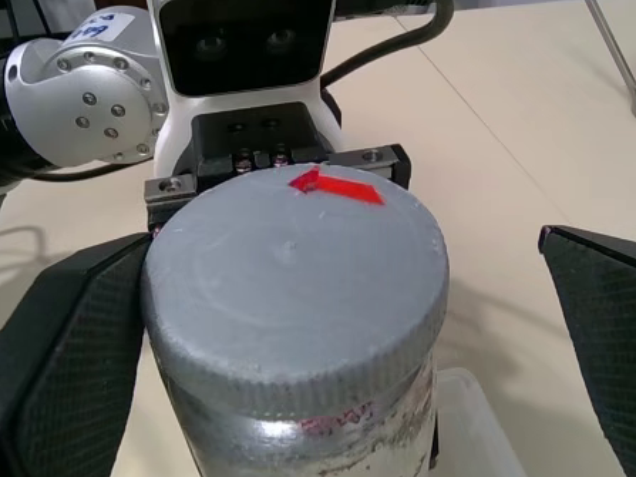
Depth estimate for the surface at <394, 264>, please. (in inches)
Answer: 3.5 in
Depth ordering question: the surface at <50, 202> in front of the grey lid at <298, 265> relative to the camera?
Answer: nope
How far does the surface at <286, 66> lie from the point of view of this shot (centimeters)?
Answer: 16.4 cm
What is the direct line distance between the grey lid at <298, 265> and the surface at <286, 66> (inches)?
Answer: 3.7 in
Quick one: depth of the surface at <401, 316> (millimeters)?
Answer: 81 mm
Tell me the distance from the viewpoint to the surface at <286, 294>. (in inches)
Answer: 3.4 in
